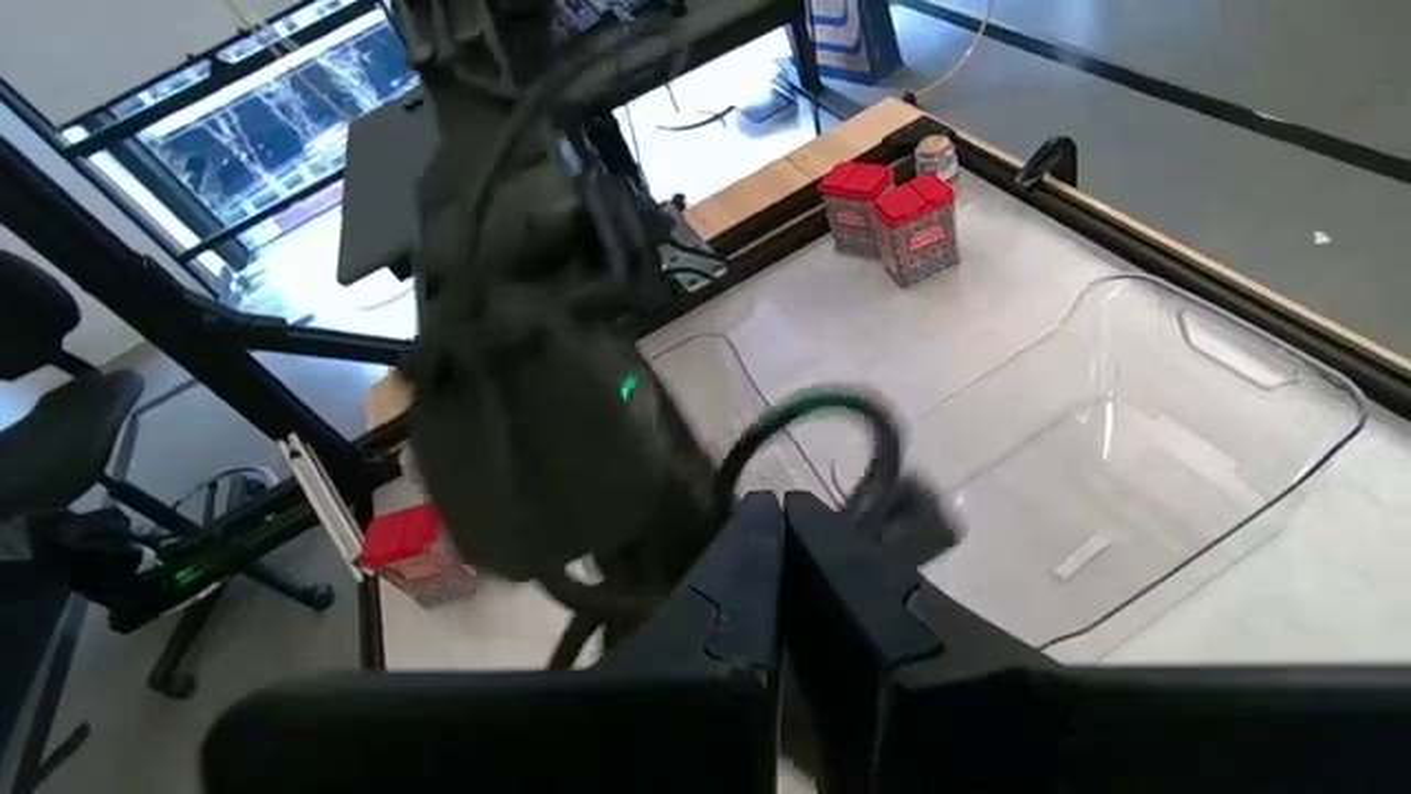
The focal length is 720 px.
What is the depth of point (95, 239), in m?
0.524
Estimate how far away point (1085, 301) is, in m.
0.610
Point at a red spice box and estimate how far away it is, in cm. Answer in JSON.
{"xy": [854, 184], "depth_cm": 68.8}
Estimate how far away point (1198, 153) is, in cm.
192.8
